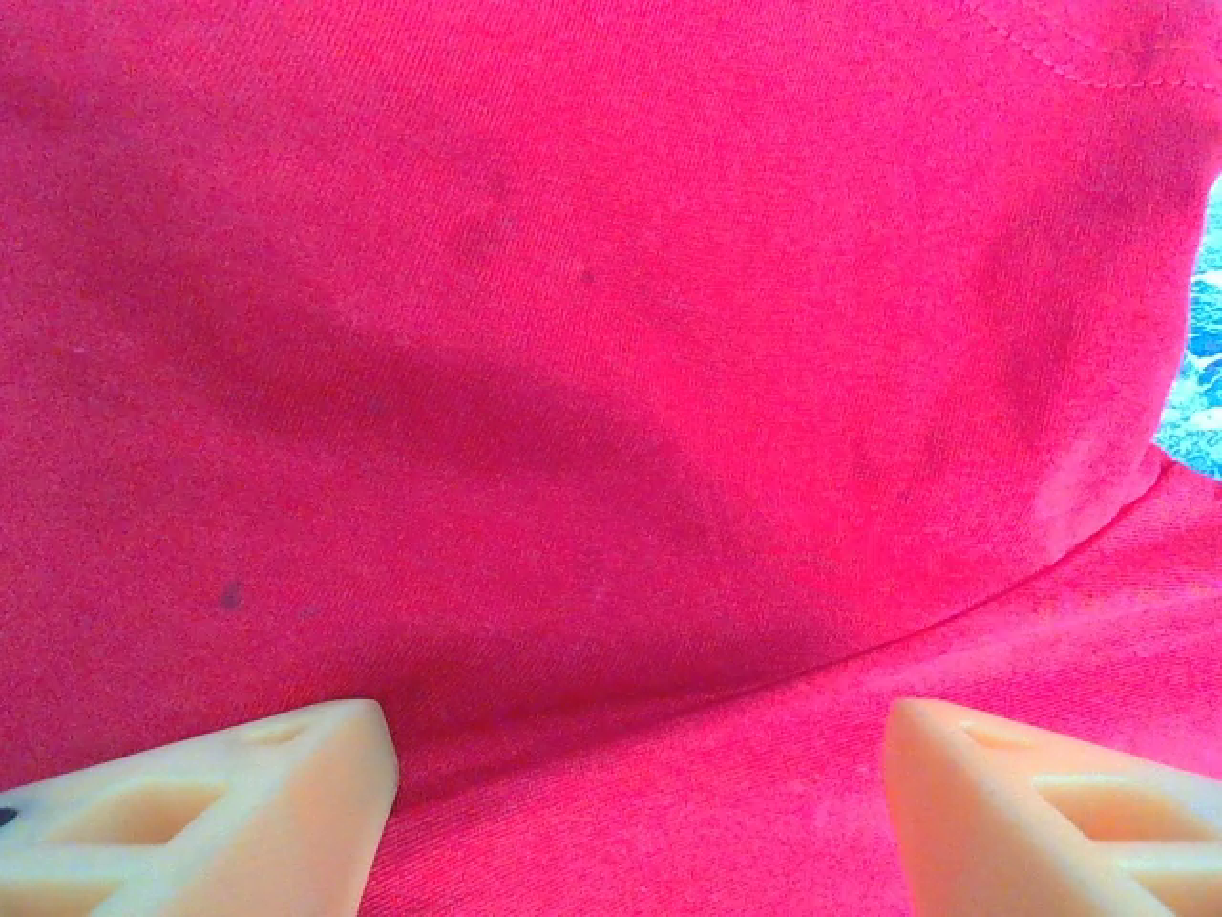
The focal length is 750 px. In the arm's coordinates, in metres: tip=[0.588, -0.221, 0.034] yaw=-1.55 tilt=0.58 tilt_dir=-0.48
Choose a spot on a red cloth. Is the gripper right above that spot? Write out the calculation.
Red cloth: pixel (562, 381)
Where the gripper would land: (614, 724)
Error right in the image ≈ -0.008 m
Error up in the image ≈ 0.046 m
Image right, in the arm's axes = (cos(yaw), sin(yaw)) = (cos(-1.55), sin(-1.55)) = (0.021, -1.000)
Image up, in the arm's axes = (-sin(yaw), cos(yaw)) = (1.000, 0.021)
Move = error right * image right + error up * image up = -0.008 * (0.021, -1.000) + 0.046 * (1.000, 0.021) = (0.046, 0.009) m
Target = tip + move = (0.588, -0.221) + (0.046, 0.009) = (0.634, -0.212) m
Length of the move = sqrt(0.046^2 + 0.009^2) = 0.047 m
Lined up (within 0.02 m)? 0.047 >= 0.02, so no
